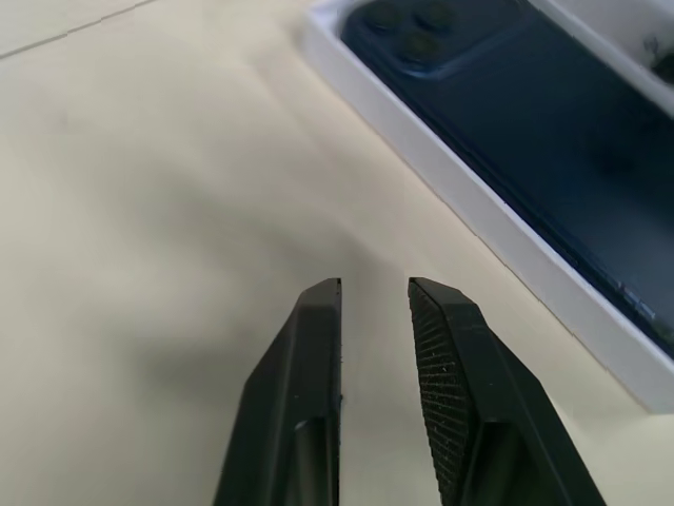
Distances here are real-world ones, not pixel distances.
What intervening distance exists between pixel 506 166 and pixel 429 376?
0.228 ft

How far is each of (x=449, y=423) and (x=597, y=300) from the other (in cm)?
6.6

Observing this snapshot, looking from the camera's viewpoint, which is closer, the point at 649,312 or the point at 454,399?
the point at 454,399

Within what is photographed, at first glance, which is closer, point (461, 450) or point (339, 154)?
point (461, 450)

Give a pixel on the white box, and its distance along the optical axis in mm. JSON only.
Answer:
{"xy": [495, 226], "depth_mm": 121}

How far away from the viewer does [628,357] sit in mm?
110

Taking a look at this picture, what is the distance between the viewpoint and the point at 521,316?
0.396ft

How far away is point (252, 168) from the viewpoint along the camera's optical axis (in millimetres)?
130

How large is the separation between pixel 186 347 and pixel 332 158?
0.07 m

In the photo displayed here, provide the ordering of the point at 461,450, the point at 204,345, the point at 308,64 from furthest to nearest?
the point at 308,64, the point at 204,345, the point at 461,450

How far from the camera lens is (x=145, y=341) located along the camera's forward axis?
104 mm

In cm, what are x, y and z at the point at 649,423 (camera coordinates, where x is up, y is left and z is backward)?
(-4.7, -8.7, -11.4)

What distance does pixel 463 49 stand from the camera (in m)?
0.13

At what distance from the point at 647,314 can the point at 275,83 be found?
0.13 meters

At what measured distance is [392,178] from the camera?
0.14m

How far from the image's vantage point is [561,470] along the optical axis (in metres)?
0.05

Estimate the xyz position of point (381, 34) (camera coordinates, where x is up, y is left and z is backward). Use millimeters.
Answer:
(70, -14, -130)

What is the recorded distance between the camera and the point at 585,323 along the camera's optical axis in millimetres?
114
